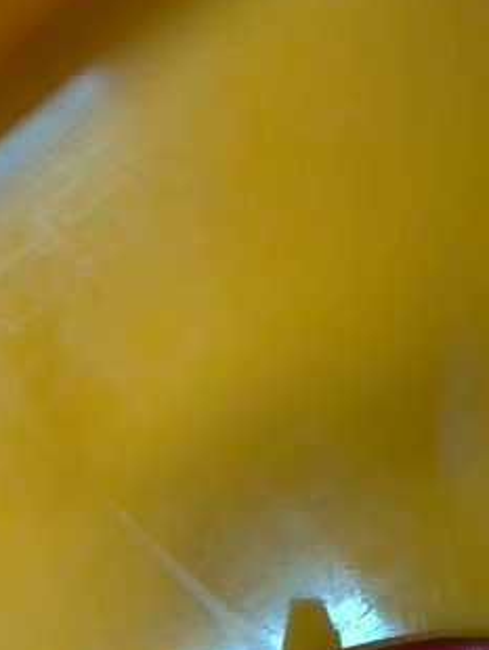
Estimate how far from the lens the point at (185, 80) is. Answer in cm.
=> 10.2 centimetres
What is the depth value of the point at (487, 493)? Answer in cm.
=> 12.3 centimetres
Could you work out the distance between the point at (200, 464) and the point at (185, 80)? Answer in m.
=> 0.053 metres
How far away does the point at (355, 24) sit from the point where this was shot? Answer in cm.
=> 10.0 centimetres
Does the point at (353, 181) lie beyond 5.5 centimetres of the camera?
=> Yes
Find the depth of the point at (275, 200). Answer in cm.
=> 10.7 centimetres
